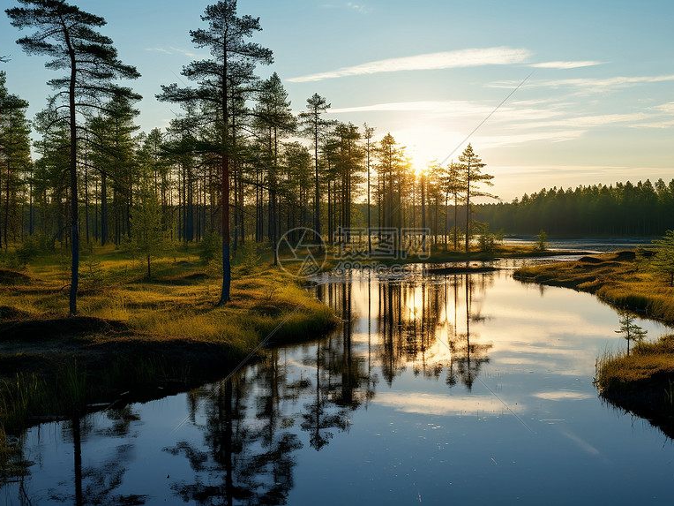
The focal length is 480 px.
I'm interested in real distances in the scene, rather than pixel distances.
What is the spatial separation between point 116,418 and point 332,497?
270 inches

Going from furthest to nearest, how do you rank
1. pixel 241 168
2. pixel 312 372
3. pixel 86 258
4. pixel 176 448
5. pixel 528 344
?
pixel 86 258
pixel 241 168
pixel 528 344
pixel 312 372
pixel 176 448

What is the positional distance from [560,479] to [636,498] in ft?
4.25

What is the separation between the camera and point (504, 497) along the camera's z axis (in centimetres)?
864

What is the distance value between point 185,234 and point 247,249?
3563cm

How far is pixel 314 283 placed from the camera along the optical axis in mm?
41088

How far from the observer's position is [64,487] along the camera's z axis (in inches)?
365

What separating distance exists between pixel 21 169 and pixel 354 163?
122ft

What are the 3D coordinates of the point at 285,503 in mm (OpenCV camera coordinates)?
(-928, 4527, 8630)

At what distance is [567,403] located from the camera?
13.4m

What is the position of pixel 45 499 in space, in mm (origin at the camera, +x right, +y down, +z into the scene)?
(-5305, 4484, 8848)

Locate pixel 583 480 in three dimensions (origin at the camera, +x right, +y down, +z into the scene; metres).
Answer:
(4.87, 4.50, 9.24)

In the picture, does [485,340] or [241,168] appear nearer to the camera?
[485,340]

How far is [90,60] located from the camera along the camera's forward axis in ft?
69.6

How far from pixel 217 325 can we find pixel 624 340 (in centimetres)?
1729

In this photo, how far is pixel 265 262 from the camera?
48.6 metres

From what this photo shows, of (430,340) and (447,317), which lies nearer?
(430,340)

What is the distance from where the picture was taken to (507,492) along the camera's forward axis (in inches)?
347

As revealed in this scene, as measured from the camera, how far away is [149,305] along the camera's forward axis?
23.7m

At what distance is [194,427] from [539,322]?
18954 mm

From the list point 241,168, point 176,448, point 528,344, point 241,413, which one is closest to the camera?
point 176,448

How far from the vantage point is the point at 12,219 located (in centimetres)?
6279

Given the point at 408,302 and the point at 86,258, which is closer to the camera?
the point at 408,302
